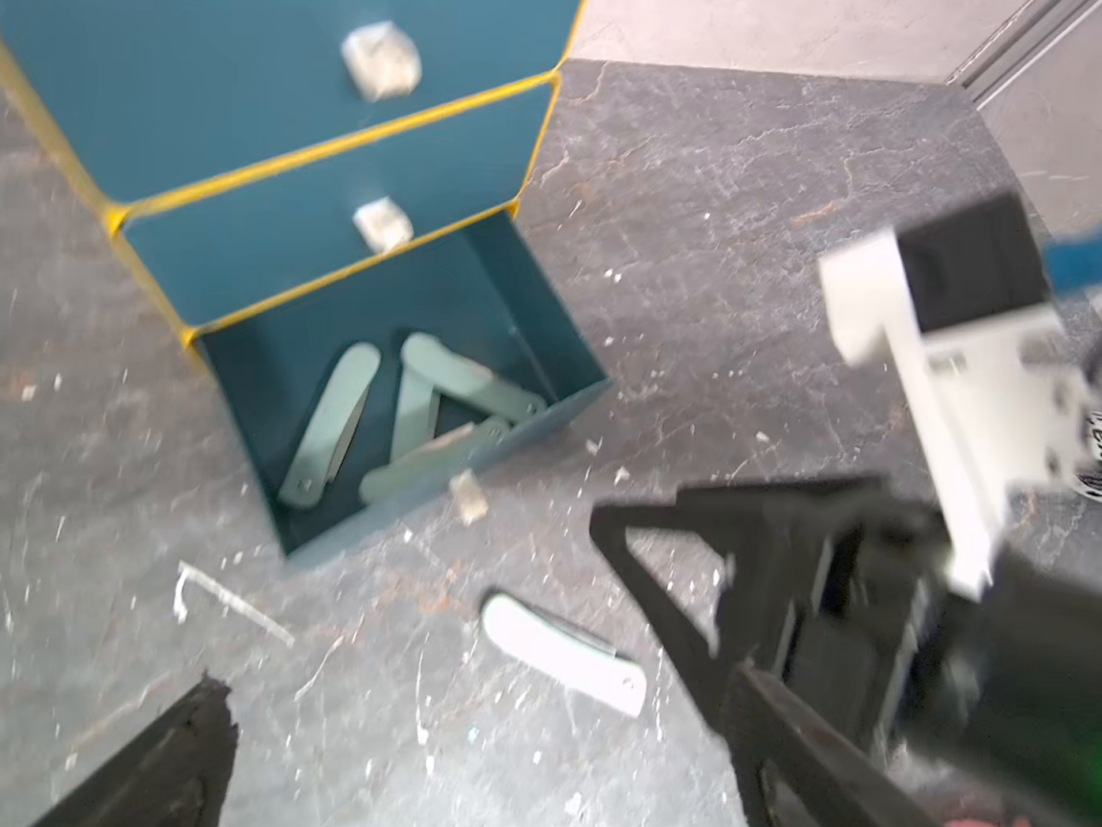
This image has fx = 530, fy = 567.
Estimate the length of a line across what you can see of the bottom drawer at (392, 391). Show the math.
Physical size ≈ 19.5 cm
Edge pixels: (248, 452), (569, 317)
Size in the image = √((569 - 248)² + (452 - 317)²) = 348 px
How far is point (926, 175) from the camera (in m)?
0.50
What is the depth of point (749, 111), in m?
0.48
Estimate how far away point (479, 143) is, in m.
0.24
